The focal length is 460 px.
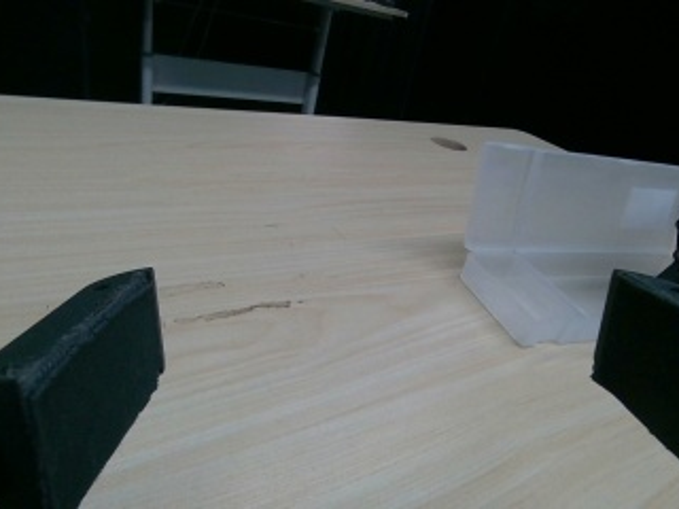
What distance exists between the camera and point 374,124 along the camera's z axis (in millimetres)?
605

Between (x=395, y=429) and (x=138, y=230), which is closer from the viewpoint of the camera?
(x=395, y=429)

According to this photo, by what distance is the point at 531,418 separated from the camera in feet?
0.71

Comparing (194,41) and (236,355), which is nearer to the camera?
(236,355)

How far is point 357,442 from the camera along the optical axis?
0.18 metres

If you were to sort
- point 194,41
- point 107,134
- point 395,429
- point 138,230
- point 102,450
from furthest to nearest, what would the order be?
point 194,41 > point 107,134 > point 138,230 > point 395,429 > point 102,450

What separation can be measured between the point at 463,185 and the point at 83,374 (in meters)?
0.45

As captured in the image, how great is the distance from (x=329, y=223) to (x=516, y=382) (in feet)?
0.55

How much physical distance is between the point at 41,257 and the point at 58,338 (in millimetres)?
220

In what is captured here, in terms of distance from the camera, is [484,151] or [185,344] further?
[484,151]

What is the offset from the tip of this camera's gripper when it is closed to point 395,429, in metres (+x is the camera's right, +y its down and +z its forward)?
(0.015, 0.066, 0.081)

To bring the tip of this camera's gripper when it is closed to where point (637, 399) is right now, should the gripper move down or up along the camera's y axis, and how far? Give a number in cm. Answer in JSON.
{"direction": "down", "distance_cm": 1.9}

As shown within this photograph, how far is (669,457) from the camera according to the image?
0.21m

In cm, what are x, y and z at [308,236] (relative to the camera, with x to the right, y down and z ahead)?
(-2.1, -1.2, 31.9)

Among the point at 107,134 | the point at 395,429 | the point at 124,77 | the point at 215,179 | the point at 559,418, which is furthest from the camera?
the point at 124,77

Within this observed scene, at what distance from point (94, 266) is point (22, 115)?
24.5 cm

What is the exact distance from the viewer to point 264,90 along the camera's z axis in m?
1.87

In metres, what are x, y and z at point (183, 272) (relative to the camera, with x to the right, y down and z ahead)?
(-0.087, 0.010, 0.257)

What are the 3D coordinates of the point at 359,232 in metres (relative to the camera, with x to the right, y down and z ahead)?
(0.015, -0.016, 0.340)

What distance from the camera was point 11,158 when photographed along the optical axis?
32.8 centimetres

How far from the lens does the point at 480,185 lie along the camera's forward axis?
29.3cm

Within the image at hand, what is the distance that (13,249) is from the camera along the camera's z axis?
24.4 centimetres

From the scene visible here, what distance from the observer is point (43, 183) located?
307mm

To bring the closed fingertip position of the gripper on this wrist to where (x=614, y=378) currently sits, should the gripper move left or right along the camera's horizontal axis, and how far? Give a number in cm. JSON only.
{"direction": "right", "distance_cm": 4.5}

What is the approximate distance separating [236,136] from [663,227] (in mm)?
389

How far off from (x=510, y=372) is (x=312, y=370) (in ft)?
0.35

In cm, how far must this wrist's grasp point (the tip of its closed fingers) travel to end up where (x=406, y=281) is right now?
18.5
